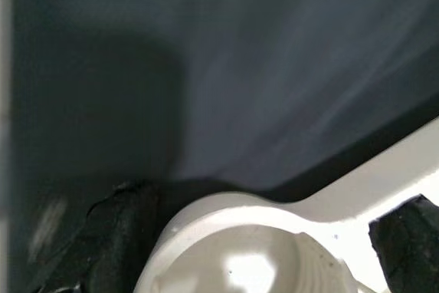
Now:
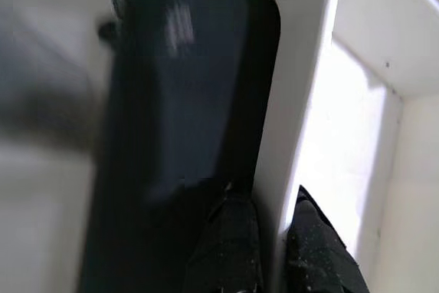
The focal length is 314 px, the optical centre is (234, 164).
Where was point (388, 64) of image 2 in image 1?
hidden
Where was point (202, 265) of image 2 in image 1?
on the gripper
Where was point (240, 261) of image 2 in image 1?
on the gripper
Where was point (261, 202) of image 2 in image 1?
on the gripper
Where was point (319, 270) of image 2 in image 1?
on the gripper
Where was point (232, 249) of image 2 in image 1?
on the gripper
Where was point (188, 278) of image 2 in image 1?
on the gripper
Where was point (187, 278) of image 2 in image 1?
on the gripper
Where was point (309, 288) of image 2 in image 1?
on the gripper
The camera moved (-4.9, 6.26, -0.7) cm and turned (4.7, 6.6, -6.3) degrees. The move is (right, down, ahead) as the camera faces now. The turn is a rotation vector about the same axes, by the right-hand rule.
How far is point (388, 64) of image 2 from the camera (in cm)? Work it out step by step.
In image 1: hidden, so can't triangulate
Depth ≈ 18.3 cm
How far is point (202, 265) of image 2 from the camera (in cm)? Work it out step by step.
In image 1: it moves with the camera, so can't triangulate
Depth ≈ 6.5 cm
